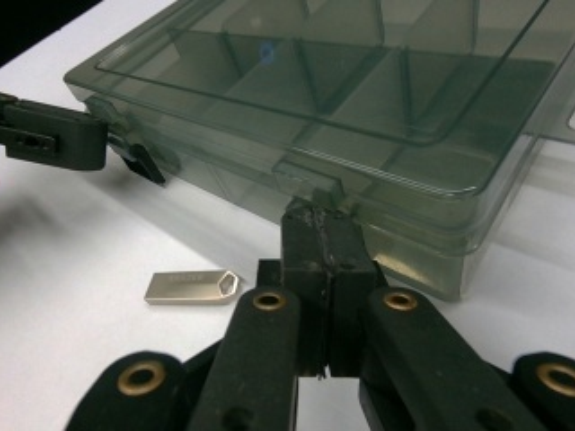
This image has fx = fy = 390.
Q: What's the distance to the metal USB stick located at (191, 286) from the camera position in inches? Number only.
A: 5.7
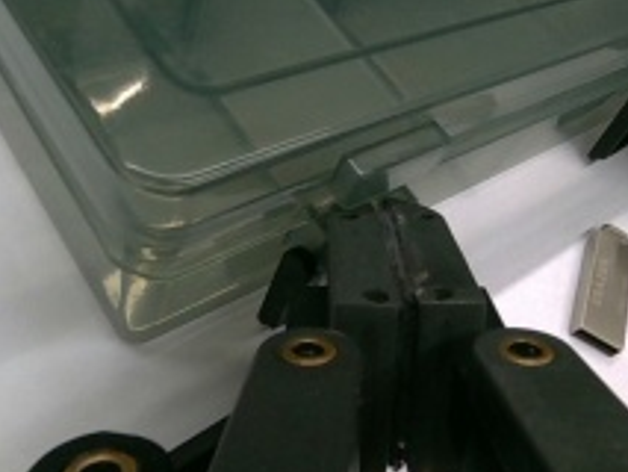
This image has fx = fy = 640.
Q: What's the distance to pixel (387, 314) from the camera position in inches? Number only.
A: 2.9
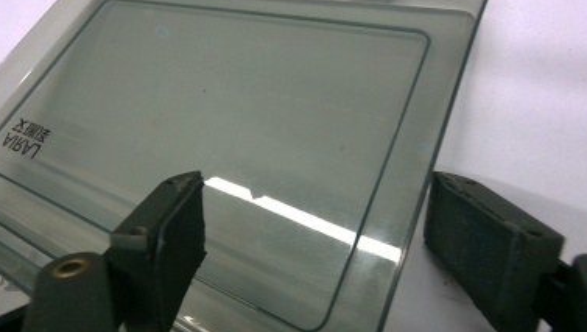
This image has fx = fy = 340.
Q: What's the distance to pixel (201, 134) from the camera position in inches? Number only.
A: 5.6
